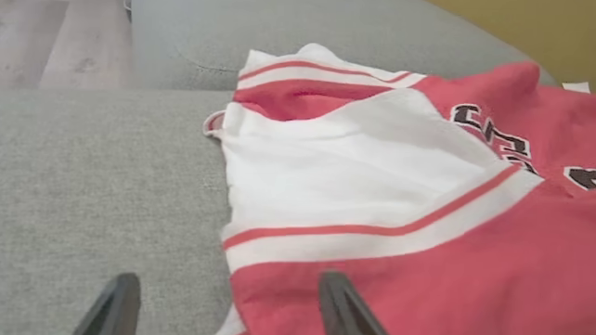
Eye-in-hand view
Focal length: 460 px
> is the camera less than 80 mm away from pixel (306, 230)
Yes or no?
No.
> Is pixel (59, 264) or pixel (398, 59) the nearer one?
Pixel (59, 264).
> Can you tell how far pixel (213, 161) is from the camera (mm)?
221 mm.
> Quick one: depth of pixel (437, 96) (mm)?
295 mm.
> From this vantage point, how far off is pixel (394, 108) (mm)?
226 mm.
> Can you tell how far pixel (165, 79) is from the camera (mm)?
537 mm.
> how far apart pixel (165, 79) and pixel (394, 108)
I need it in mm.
376 mm.
